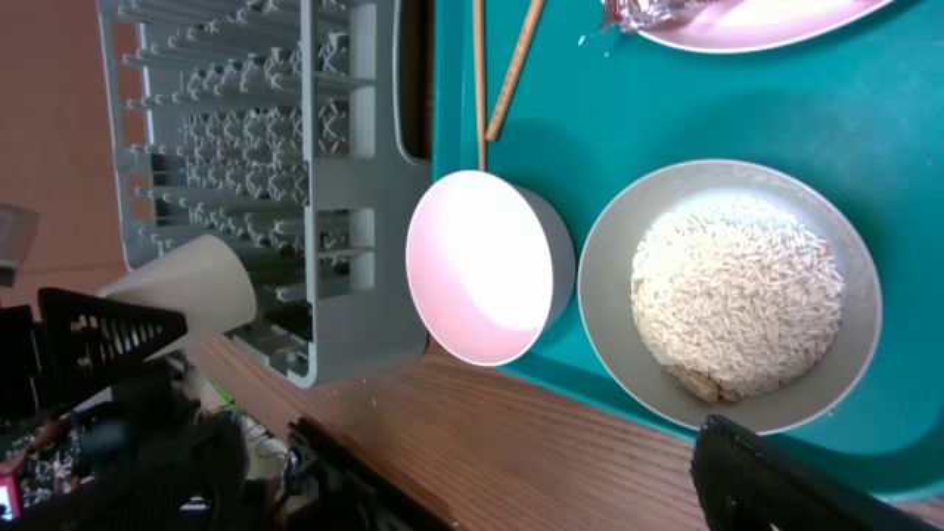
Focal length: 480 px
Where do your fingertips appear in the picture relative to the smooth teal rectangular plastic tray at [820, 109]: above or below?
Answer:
Below.
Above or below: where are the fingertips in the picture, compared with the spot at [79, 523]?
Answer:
Above.
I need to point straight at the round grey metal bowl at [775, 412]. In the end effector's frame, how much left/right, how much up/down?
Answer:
Right: 130 mm, then down: 70 mm.
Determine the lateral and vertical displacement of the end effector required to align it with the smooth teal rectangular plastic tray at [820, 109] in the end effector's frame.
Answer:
Right: 154 mm, then up: 46 mm.
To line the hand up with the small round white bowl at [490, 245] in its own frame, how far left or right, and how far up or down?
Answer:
Right: 14 mm, then down: 52 mm.
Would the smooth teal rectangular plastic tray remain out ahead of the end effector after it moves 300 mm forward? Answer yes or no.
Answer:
No.
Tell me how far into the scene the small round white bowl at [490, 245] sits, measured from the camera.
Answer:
323 mm.
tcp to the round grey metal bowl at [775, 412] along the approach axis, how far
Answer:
87 mm.
